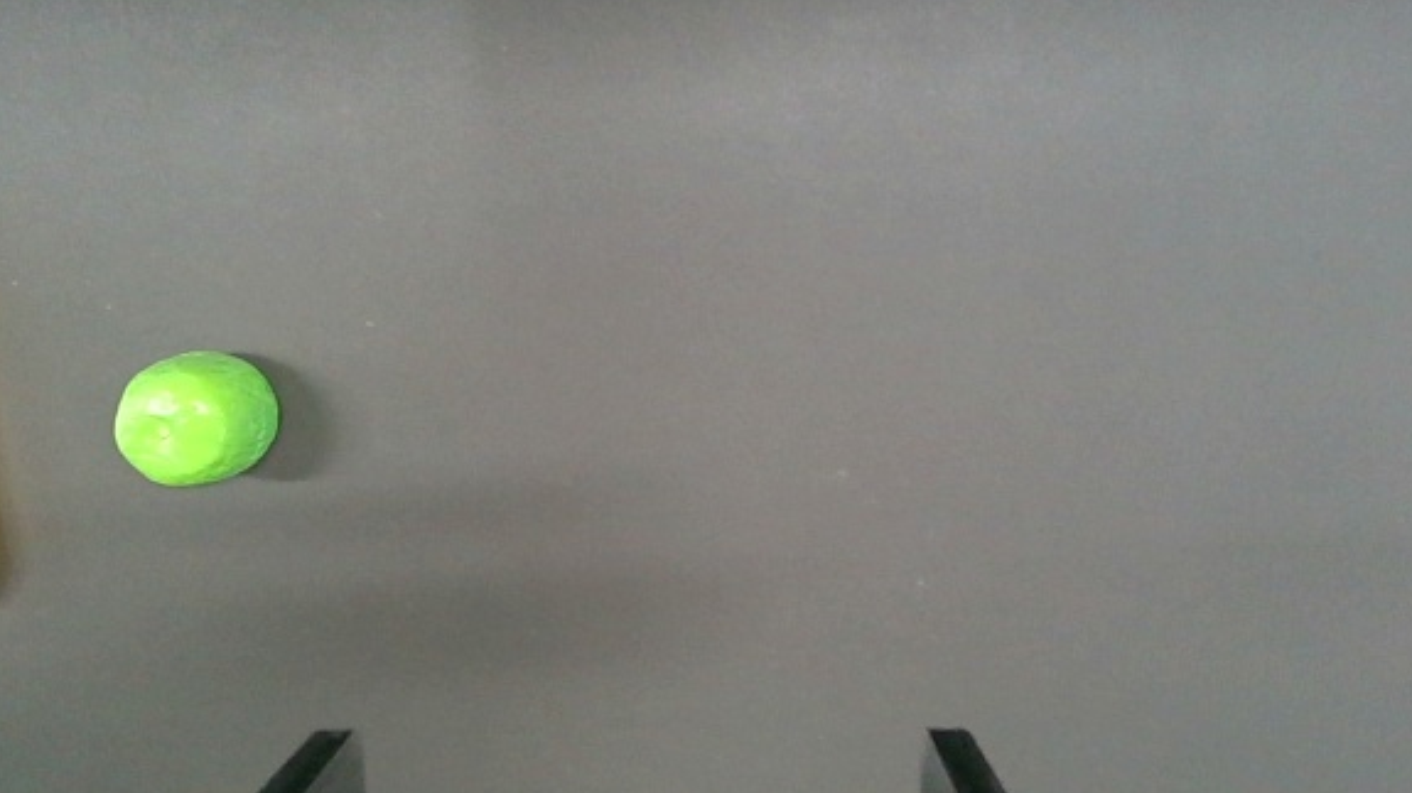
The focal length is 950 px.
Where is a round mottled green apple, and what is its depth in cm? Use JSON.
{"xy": [197, 413], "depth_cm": 49.7}
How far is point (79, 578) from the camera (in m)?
0.589
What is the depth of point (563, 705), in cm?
60.7
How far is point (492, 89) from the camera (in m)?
0.525
